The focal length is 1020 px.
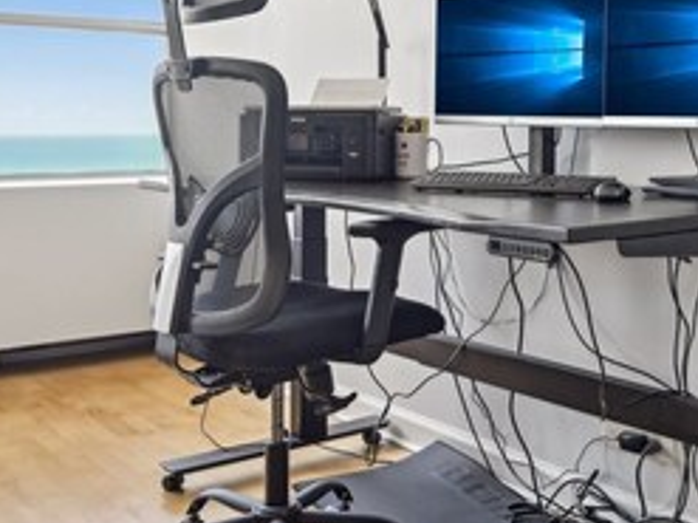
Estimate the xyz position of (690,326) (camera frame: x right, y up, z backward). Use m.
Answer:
(0.80, -0.15, -2.34)

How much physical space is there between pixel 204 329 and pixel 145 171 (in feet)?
8.95

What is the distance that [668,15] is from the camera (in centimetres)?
209

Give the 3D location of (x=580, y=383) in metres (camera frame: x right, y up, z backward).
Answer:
(0.55, -0.28, -2.40)

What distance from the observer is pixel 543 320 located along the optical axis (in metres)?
2.77

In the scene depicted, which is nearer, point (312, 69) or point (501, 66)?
point (501, 66)

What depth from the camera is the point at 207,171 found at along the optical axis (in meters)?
2.11

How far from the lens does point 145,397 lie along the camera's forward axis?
383cm

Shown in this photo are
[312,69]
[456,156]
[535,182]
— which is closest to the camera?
[535,182]

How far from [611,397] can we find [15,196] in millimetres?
2599

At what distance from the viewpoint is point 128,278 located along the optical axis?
4.32 meters

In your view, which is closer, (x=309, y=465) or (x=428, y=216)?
(x=428, y=216)

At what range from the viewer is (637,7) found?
216 centimetres

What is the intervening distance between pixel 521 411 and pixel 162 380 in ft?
5.49

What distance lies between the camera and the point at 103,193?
167 inches

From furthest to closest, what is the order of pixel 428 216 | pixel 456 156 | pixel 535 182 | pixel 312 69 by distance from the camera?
pixel 312 69, pixel 456 156, pixel 535 182, pixel 428 216

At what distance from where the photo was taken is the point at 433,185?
7.68ft

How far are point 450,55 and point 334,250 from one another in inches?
44.4

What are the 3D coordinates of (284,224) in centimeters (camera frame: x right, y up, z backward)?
(-12, 7, -200)

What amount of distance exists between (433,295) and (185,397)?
113cm

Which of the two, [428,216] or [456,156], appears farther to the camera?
[456,156]

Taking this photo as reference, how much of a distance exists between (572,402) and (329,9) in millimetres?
1730

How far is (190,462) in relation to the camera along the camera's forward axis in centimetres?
300
